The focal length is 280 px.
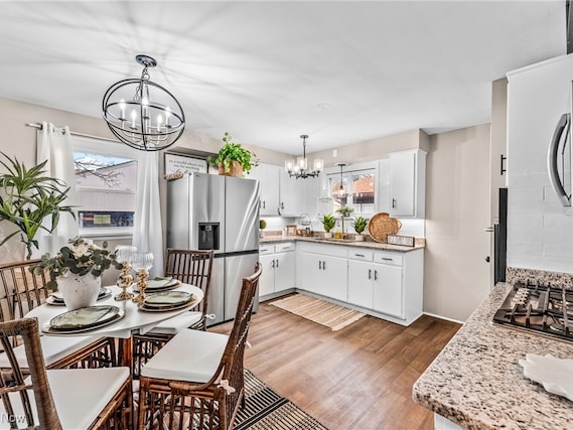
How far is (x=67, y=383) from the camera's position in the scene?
4.10 feet

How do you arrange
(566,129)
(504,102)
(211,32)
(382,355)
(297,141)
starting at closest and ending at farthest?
1. (566,129)
2. (211,32)
3. (504,102)
4. (382,355)
5. (297,141)

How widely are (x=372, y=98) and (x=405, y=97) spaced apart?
0.30 m

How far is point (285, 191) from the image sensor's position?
15.8 ft

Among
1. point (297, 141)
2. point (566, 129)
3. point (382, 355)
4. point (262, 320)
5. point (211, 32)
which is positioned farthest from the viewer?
point (297, 141)

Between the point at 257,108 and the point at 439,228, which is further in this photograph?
the point at 439,228

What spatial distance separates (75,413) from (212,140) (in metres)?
3.35

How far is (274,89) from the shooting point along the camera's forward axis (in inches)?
95.4

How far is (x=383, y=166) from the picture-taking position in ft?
13.1

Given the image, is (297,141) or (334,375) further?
(297,141)

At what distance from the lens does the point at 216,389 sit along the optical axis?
1.35 meters

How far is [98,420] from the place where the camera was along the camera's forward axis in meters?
1.16

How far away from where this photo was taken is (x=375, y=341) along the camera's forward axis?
2873 millimetres

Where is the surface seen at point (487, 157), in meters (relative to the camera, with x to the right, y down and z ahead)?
(2.35, -0.67, 3.17)

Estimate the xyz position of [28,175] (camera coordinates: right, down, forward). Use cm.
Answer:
(-224, -34, 244)

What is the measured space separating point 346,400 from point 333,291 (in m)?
2.04

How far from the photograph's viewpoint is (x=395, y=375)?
2.27 m

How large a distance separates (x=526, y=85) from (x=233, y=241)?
3.07 metres

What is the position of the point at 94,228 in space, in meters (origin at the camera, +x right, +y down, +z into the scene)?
(-2.20, 0.15, 3.21)

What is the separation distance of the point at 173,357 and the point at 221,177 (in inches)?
91.0

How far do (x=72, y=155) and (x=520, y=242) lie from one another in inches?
158

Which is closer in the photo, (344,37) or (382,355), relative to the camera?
(344,37)

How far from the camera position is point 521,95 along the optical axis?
5.86ft
